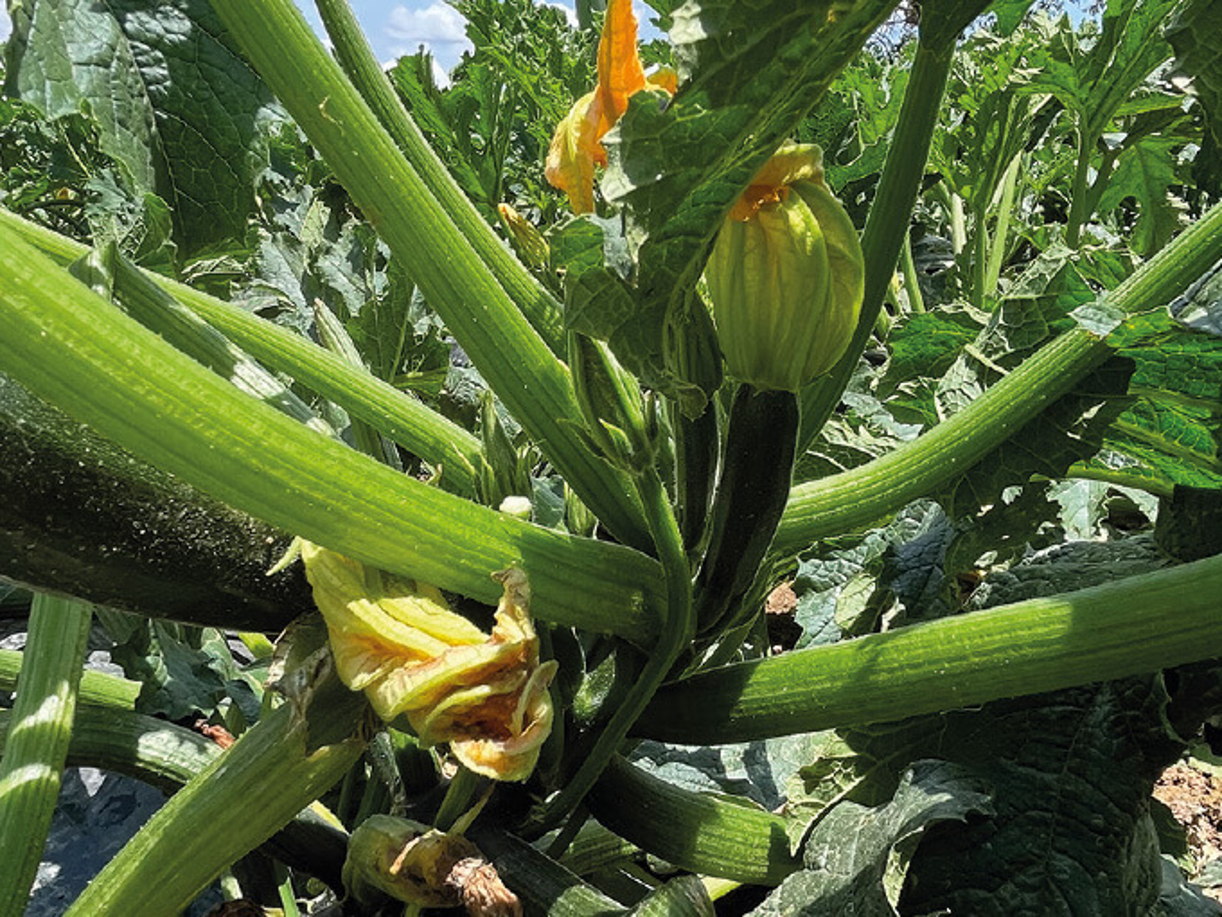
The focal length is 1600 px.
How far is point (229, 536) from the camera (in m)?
0.461
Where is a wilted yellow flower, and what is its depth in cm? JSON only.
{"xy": [437, 660], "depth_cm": 43.0}
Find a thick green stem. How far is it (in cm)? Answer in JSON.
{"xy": [292, 358], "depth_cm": 56.0}
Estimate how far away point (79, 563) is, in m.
0.446
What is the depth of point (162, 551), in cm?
45.4
